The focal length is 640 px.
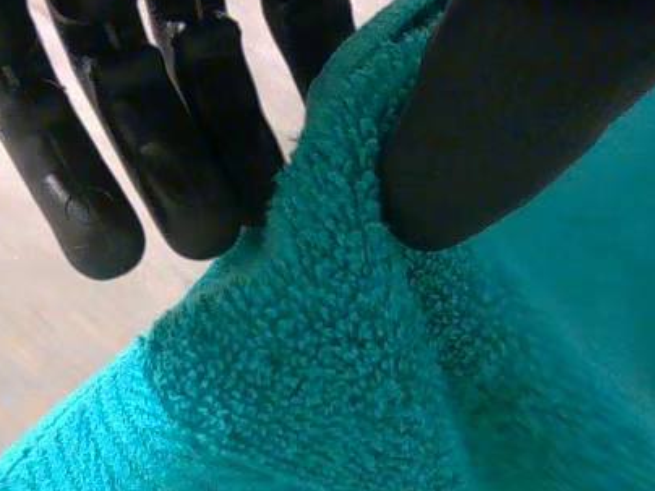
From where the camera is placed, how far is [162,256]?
1.999 feet

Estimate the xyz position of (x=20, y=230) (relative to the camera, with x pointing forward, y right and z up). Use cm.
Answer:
(61.5, -30.9, 1.5)

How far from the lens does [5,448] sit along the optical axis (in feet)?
1.835

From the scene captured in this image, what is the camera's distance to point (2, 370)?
22.74 inches

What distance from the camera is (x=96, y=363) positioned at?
0.581 m

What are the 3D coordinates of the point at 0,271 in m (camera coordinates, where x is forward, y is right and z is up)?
(0.604, -0.324, -0.026)

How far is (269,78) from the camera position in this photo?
0.661 meters

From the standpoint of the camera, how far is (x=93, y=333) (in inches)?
23.17

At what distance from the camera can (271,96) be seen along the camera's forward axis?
65.4 centimetres

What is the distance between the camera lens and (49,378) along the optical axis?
57.6 cm

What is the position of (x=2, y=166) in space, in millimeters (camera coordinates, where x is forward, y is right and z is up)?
(633, -336, 83)

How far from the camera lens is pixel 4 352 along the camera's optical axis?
22.91 inches
